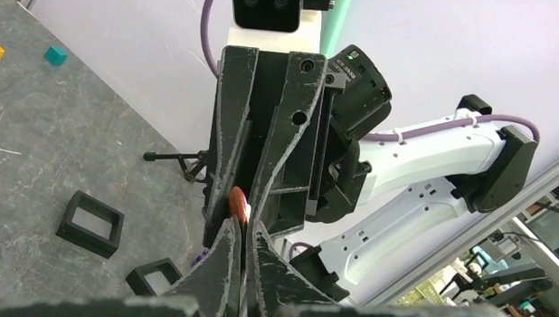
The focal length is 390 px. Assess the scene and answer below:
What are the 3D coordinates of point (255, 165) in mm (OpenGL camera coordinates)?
(-14, -4, -218)

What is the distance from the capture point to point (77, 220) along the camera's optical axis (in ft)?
1.513

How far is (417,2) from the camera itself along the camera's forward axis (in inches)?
29.16

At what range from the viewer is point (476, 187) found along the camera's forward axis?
48.5cm

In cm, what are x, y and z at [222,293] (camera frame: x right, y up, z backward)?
(-1.2, -2.8, -7.8)

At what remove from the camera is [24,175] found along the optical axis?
1.495 feet

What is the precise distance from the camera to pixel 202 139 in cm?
84.8

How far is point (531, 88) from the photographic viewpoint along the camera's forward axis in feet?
2.489

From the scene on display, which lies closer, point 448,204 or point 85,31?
point 448,204

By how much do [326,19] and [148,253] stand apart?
51.8 cm

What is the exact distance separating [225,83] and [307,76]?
0.150 feet

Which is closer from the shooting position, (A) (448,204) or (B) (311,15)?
(B) (311,15)

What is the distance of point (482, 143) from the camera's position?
1.430 ft

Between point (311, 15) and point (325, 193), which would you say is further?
point (325, 193)

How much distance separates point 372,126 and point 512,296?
135.0cm

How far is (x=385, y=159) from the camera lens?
39.6 centimetres

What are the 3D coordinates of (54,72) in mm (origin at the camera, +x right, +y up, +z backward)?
(-405, 156, -681)

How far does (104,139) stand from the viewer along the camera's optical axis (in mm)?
641

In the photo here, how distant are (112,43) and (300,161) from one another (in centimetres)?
73.4

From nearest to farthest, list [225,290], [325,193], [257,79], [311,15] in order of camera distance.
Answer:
[225,290]
[257,79]
[311,15]
[325,193]

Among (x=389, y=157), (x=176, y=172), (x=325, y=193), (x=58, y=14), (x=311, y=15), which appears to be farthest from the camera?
(x=58, y=14)

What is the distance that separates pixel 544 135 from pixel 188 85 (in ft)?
2.310

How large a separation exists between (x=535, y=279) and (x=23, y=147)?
4.782 ft
